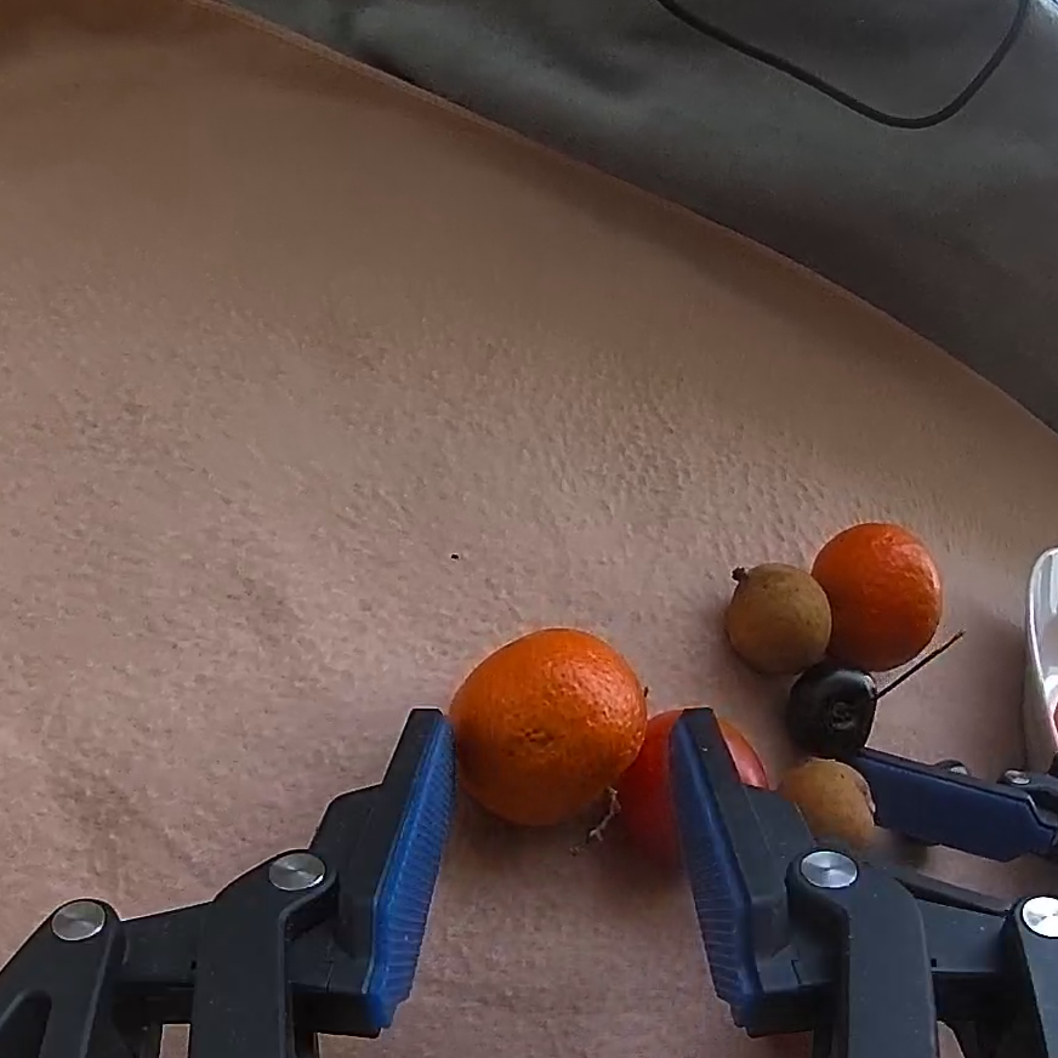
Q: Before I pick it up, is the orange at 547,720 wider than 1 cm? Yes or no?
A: Yes
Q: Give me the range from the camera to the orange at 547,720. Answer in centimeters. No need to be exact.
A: 12 cm
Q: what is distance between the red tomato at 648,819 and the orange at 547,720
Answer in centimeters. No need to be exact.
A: 3 cm
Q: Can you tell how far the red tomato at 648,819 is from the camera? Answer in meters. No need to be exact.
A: 0.13 m
